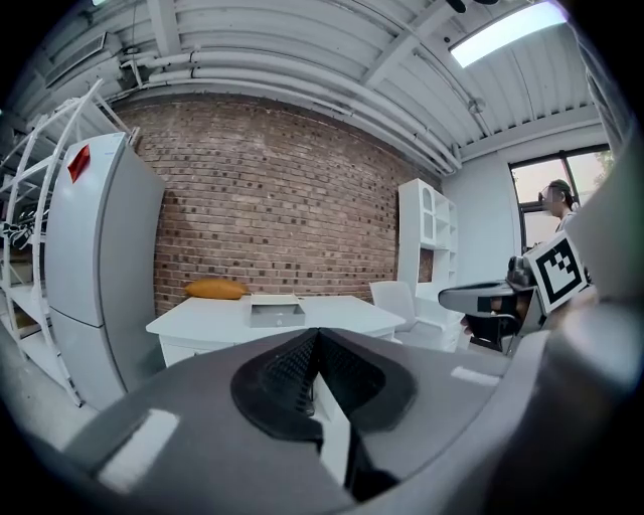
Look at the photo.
* **deeper of the surface at (387, 283) and the surface at (180, 305):** the surface at (387, 283)
* **distance from camera to the surface at (393, 304):** 1159 mm
* **farther one between the surface at (420, 324) and the surface at (433, 177):** the surface at (433, 177)
* **true distance the surface at (420, 324) to the surface at (393, 304):** 382 mm
* **the surface at (439, 320) range from camera:** 1038 mm
* **the surface at (433, 177) → the surface at (231, 149) length:** 2958 mm
